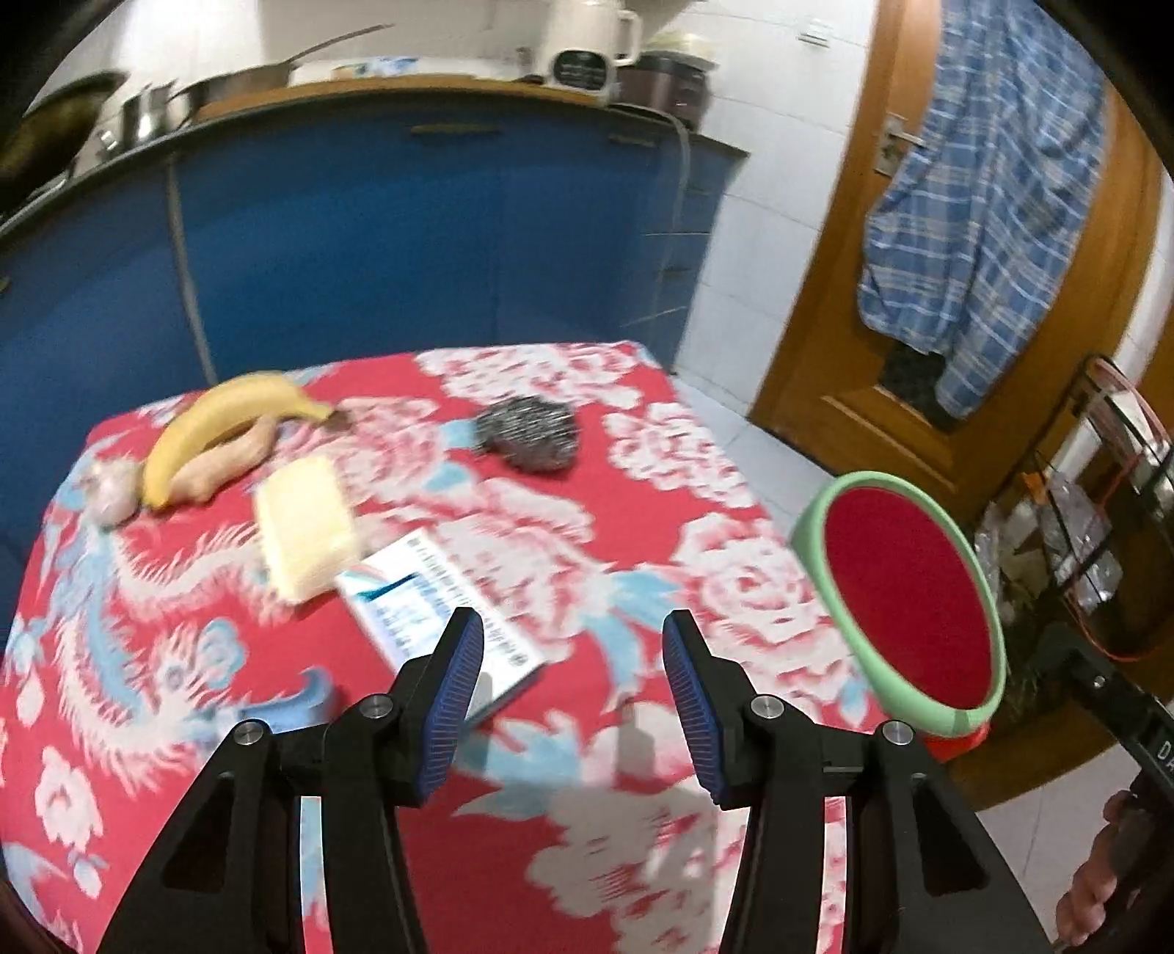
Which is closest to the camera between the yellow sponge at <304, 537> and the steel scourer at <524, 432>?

yellow sponge

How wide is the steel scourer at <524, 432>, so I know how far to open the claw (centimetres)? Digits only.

4.5

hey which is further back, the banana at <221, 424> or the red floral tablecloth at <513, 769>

banana

